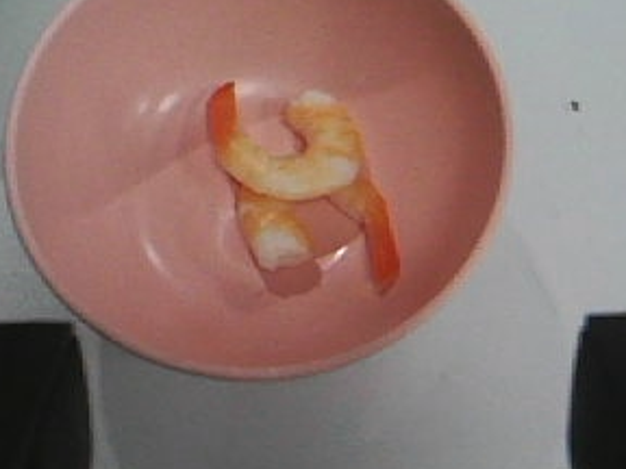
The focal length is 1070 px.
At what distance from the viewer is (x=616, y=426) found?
0.10 metres

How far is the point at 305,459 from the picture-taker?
1.025ft

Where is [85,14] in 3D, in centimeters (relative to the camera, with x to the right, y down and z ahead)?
(-6.5, -6.3, 30.0)

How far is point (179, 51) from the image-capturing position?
32.7 centimetres

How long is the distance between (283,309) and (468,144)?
72 millimetres

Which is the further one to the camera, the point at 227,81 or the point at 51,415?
the point at 227,81

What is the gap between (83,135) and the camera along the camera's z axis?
1.013 ft

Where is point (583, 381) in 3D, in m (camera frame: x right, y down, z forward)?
(0.028, 0.015, 0.114)

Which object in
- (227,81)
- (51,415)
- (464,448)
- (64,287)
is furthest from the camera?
(227,81)

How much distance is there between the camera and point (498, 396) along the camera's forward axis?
318 millimetres

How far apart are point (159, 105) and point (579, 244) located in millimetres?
137

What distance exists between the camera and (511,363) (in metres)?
0.32

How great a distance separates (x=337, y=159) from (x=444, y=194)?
0.114ft

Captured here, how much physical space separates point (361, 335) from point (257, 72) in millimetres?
97

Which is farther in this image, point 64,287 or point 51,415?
point 64,287

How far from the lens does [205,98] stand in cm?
33.5

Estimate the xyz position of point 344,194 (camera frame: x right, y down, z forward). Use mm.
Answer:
(9, -12, 322)

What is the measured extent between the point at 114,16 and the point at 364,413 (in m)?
0.14

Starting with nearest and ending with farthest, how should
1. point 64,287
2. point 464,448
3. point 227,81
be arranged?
point 64,287, point 464,448, point 227,81

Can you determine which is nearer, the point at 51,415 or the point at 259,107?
the point at 51,415

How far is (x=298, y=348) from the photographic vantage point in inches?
11.68

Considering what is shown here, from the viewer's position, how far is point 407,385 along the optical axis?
1.048ft

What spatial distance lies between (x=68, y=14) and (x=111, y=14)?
0.01 metres
